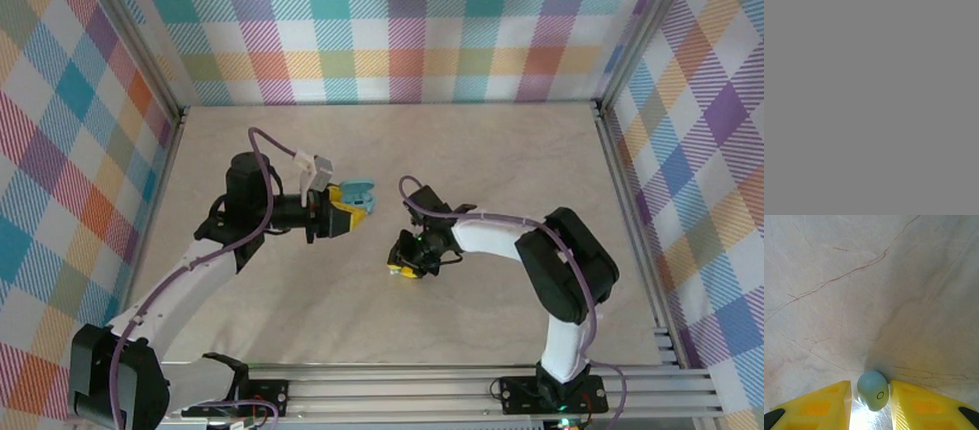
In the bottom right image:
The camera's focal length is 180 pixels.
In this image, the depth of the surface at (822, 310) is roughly 90 millimeters.
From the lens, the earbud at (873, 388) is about 83 millimeters away.
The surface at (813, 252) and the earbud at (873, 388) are 67 millimeters apart.
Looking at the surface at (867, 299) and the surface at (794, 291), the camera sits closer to the surface at (867, 299).
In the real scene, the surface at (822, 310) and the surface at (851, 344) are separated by 23 millimeters, point to point.
